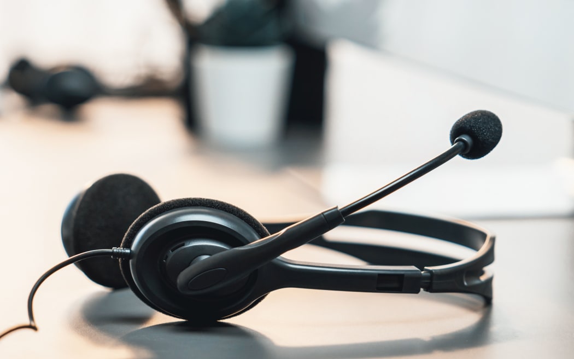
the headphone ear cup @ (162, 208) breadth:
6 cm.
gripper opening for the circular ear cup ring @ (187, 235):
6 cm.
more remote of the headphone ear cup @ (162, 208) and the white plant pot @ (241, 93):
The white plant pot.
the foam microphone windscreen @ (478, 132) width (real):
2 cm.
gripper opening for the white plant pot @ (241, 93):
11 cm.
